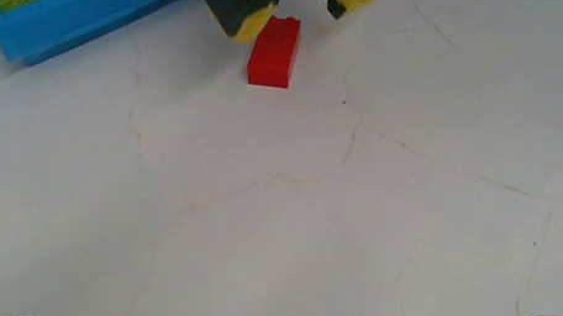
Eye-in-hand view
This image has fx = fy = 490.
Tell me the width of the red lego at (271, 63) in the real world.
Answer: 0.032 metres
